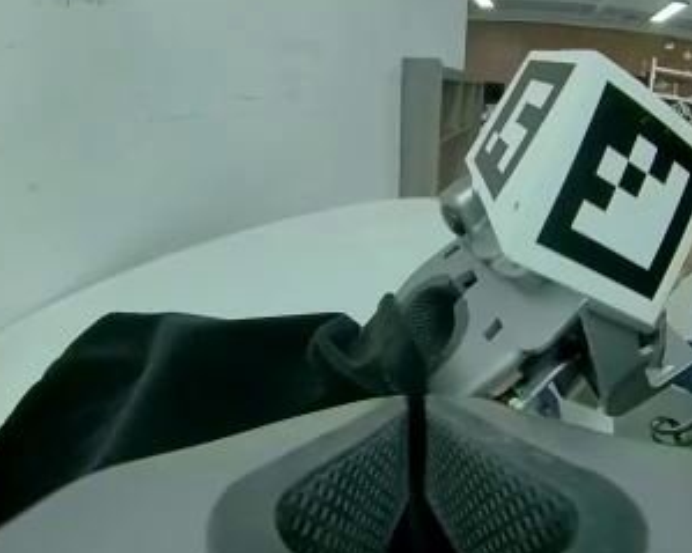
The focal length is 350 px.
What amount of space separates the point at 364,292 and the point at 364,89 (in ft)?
2.352

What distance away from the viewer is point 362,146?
3.062ft

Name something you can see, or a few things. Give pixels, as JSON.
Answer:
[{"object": "bag", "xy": [137, 385]}]

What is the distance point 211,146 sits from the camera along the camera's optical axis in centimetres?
51.7

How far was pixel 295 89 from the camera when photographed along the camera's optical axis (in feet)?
2.116

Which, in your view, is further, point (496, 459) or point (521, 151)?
point (521, 151)

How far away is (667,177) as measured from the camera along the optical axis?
75mm

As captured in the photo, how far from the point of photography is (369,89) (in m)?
0.894

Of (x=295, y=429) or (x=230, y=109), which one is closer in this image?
(x=295, y=429)

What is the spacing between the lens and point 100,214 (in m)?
0.395

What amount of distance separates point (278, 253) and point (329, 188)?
1.368ft

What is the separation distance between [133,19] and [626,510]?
566 mm

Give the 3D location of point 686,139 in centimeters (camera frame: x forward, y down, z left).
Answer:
(7.0, -4.0, -10.3)

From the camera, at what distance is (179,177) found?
48.2cm

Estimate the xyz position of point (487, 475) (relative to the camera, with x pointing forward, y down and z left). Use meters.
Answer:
(0.079, 0.051, -0.033)

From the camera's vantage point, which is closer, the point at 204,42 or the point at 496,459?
the point at 496,459

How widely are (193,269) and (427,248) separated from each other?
0.301m

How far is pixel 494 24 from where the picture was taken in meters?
4.040
